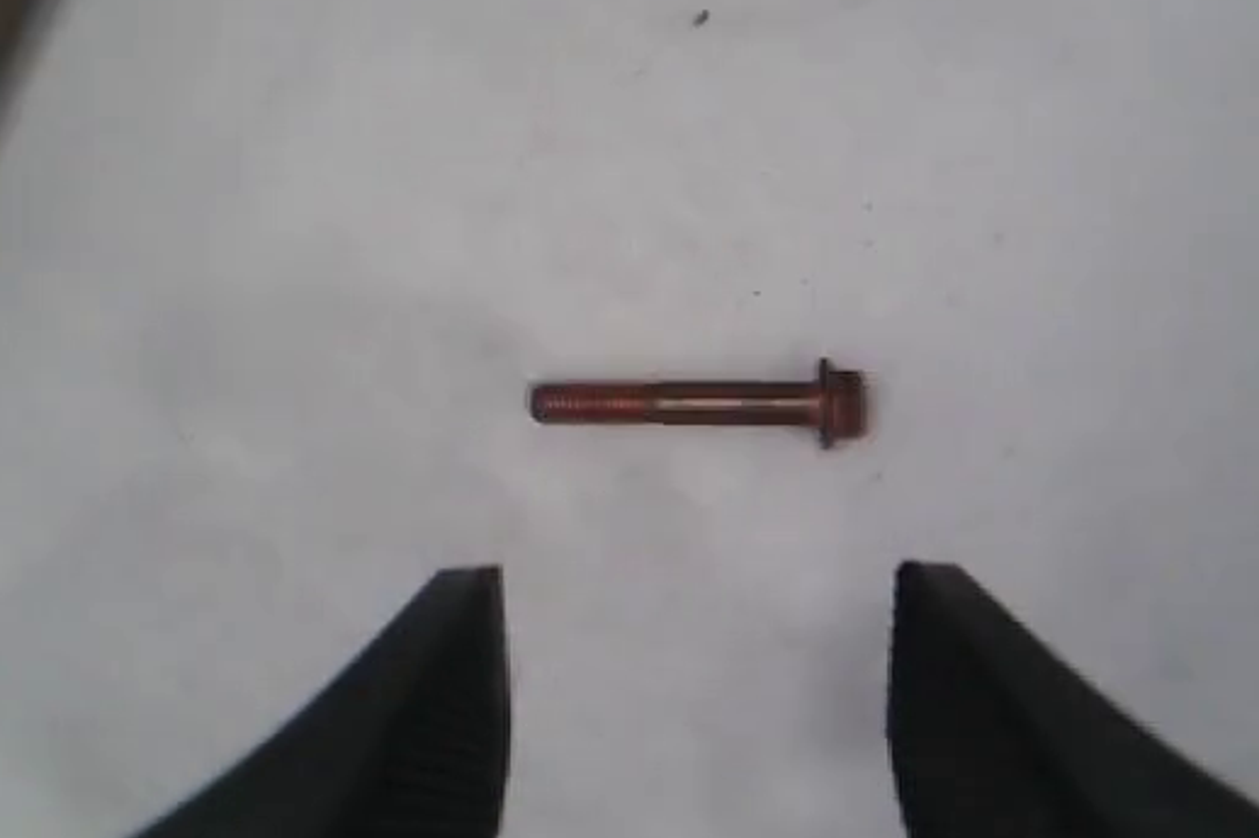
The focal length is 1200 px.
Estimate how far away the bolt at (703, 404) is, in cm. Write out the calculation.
True size: about 7.3 cm
Edges: (531, 404), (868, 404)
Size in pixels = 868 - 531 = 337 px
Depth = focal length * true size / size in pixels = 1200 * 7.3 / 337 = 26.0 cm
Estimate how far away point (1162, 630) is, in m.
0.23
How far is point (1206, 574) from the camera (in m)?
0.23
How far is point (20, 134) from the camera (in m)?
0.31
